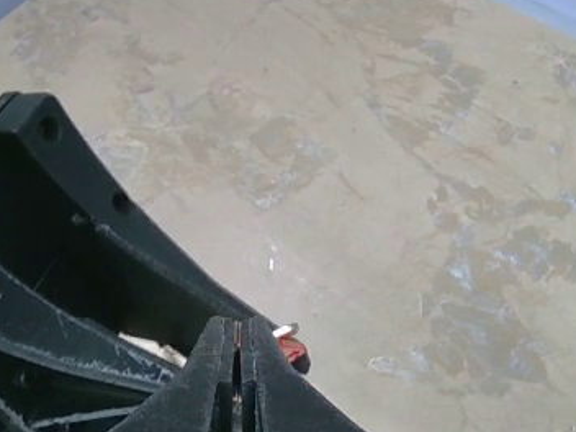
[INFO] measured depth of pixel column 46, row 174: 0.181 m
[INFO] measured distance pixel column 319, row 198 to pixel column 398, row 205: 0.061 m
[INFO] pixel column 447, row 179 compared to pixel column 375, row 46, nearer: pixel column 447, row 179
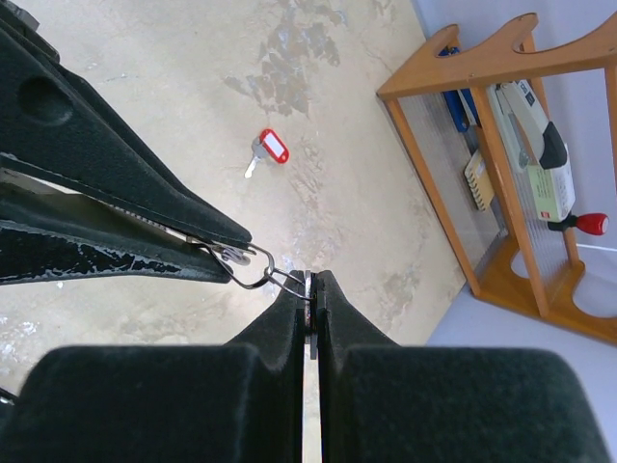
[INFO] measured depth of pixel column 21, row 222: 0.074 m
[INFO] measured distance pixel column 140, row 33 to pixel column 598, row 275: 0.824 m
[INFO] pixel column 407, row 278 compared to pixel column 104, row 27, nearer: pixel column 104, row 27
